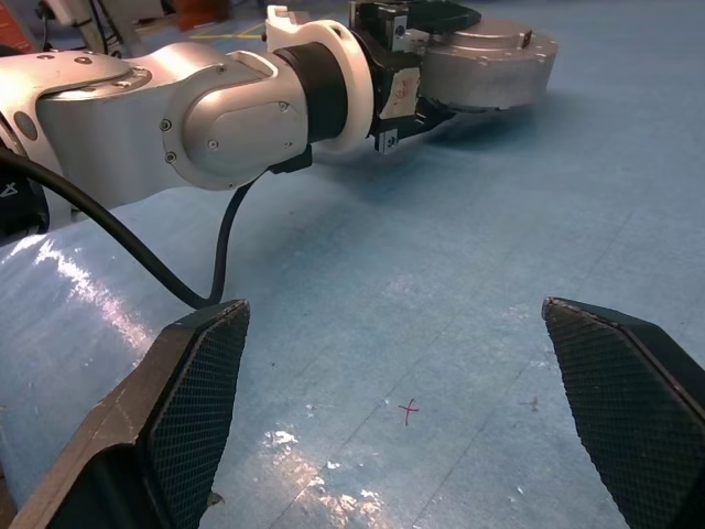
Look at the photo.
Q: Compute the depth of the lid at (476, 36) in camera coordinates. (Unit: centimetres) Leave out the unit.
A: 25
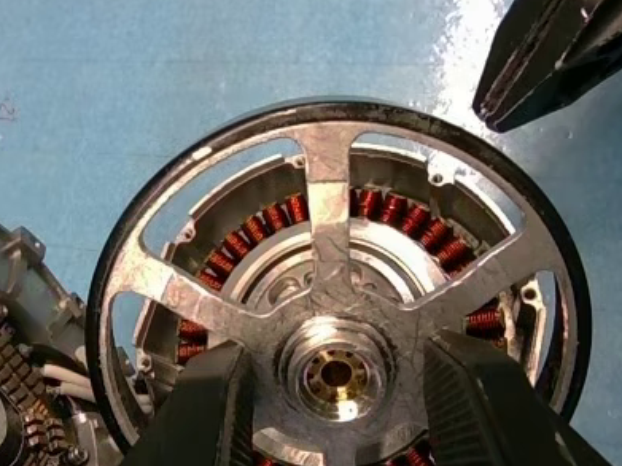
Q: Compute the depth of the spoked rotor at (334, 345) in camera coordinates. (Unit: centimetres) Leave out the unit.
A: 9
